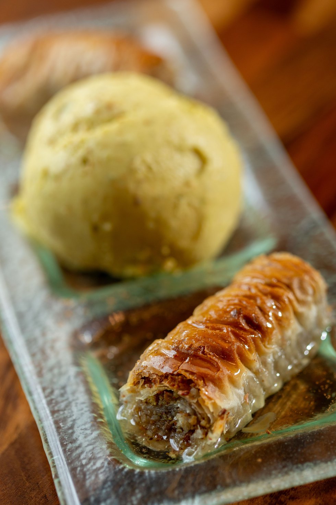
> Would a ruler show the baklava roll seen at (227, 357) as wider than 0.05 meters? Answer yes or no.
No.
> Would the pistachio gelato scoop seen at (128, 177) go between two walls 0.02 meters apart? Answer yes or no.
No.
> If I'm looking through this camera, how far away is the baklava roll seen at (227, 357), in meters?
0.188
